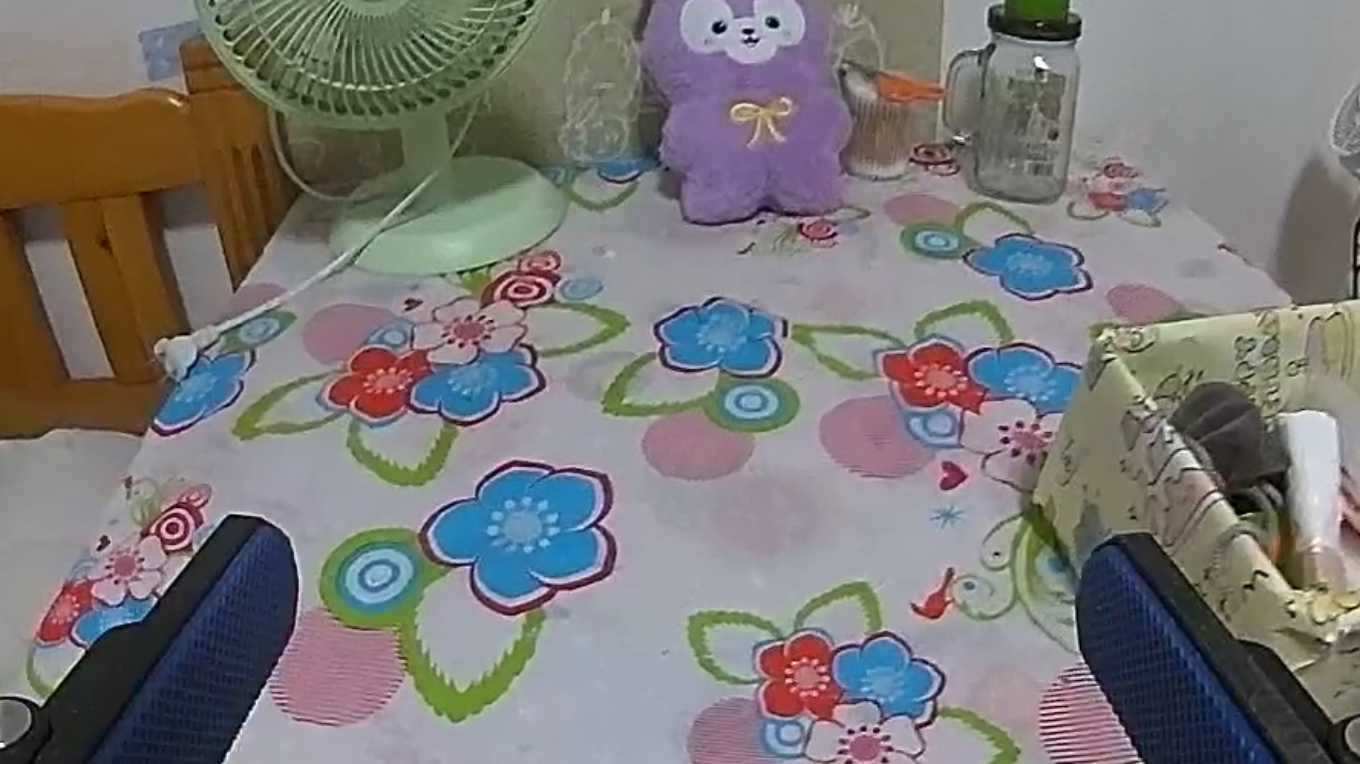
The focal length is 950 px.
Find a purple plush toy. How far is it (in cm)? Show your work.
Pixel: (749, 91)
Edges: (663, 97), (831, 62)
Span in the image = √((831 - 663)² + (97 - 62)²) = 172 px
Physical span ≈ 12.6 cm
Depth = focal length × physical span / span in the image = 950 × 12.6 / 172 = 69.6 cm
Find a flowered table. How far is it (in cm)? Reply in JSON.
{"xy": [642, 717], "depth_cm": 30.7}
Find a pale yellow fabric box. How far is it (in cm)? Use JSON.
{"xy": [1305, 489], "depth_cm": 28.4}
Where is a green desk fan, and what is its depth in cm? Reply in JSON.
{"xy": [380, 13], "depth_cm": 49.4}
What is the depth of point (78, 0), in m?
0.667
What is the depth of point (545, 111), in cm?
77.2
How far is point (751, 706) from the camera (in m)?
0.310
